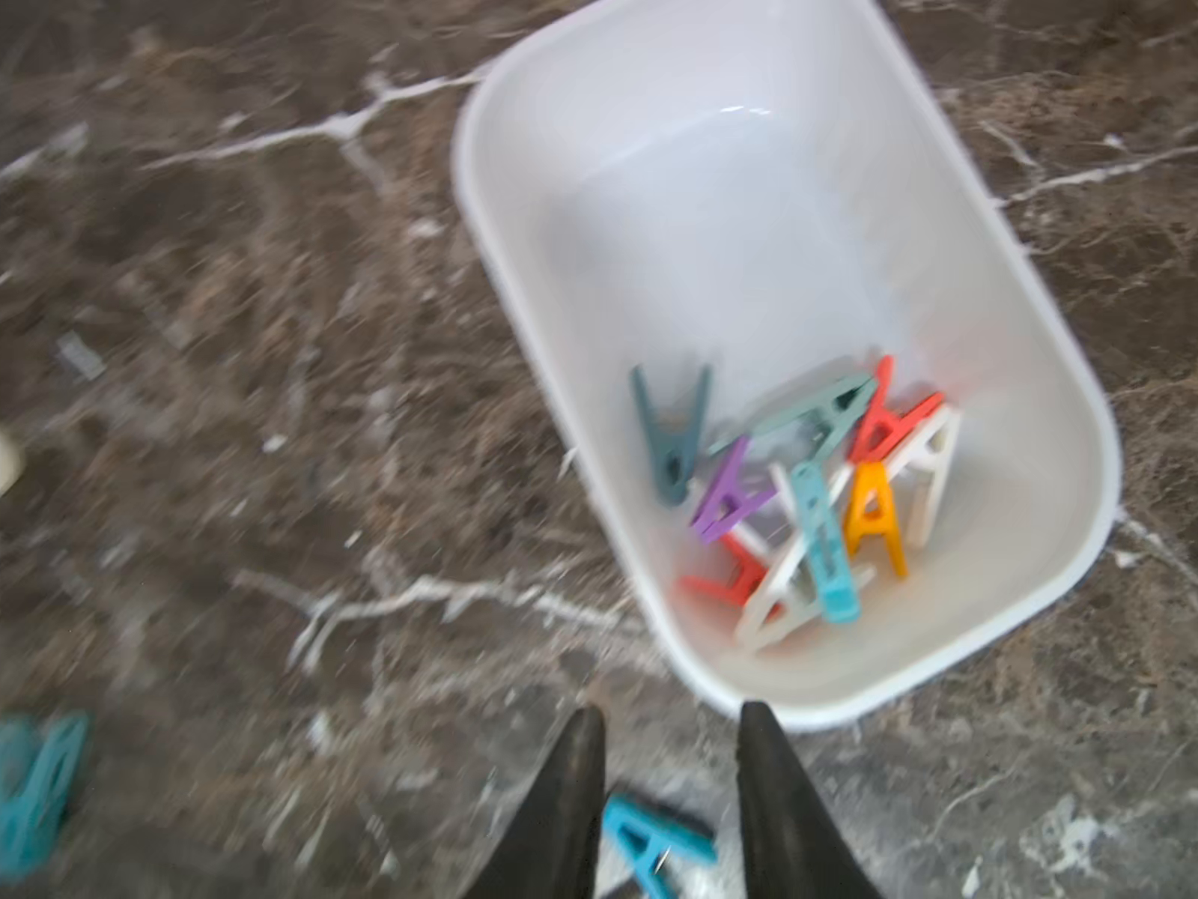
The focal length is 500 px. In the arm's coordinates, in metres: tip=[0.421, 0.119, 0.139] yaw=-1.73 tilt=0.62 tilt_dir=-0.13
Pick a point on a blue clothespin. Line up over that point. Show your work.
Blue clothespin: at (654, 844)
Where the gripper would land: (674, 656)
Offset right in the image ≈ -0.008 m
Offset up in the image ≈ -0.081 m
Image right, in the arm's axes = (cos(yaw), sin(yaw)) = (cos(-1.73), sin(-1.73)) = (-0.159, -0.987)
Image up, in the arm's axes = (-sin(yaw), cos(yaw)) = (0.987, -0.159)
Move = offset right × image right + offset up × image up = -0.008 × (-0.159, -0.987) + (-0.081) × (0.987, -0.159) = (-0.079, 0.021) m
Target = tip + move = (0.421, 0.119) + (-0.079, 0.021) = (0.342, 0.140) m
Distance to move = √((-0.079)² + 0.021²) = 0.082 m
Lined up already (within 0.02 m)? 0.082 ≥ 0.02, so no
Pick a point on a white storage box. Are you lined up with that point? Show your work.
White storage box: at (729, 196)
Where the gripper would land: (674, 656)
Offset right in the image ≈ 0.024 m
Offset up in the image ≈ 0.185 m
Image right, in the arm's axes = (cos(yaw), sin(yaw)) = (cos(-1.73), sin(-1.73)) = (-0.159, -0.987)
Image up, in the arm's axes = (-sin(yaw), cos(yaw)) = (0.987, -0.159)
Move = offset right × image right + offset up × image up = 0.024 × (-0.159, -0.987) + 0.185 × (0.987, -0.159) = (0.179, -0.053) m
Target = tip + move = (0.421, 0.119) + (0.179, -0.053) = (0.600, 0.066) m
Distance to move = √(0.179² + (-0.053)²) = 0.187 m
Lined up (within 0.02 m)? 0.187 ≥ 0.02, so no
